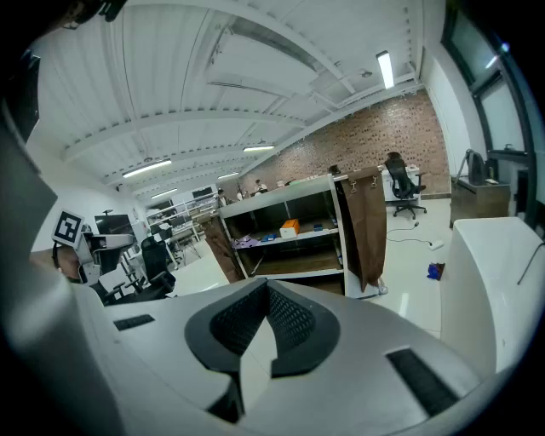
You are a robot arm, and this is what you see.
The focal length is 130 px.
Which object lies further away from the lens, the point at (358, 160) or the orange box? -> The point at (358, 160).
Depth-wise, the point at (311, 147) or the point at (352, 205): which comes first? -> The point at (352, 205).
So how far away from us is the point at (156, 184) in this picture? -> 3.59 m.
